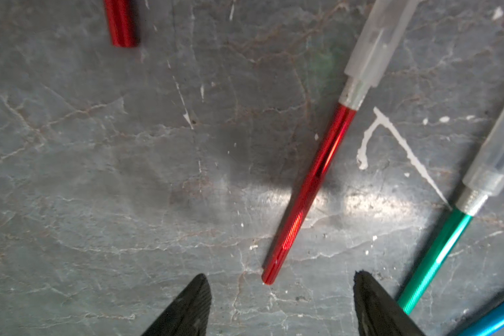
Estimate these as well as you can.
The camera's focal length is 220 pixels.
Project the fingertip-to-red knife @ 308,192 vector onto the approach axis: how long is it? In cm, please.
1.7 centimeters

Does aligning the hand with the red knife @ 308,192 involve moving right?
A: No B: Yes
B

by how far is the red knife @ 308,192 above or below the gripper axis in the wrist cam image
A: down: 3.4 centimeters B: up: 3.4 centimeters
B

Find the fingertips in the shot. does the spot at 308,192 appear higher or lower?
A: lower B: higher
B

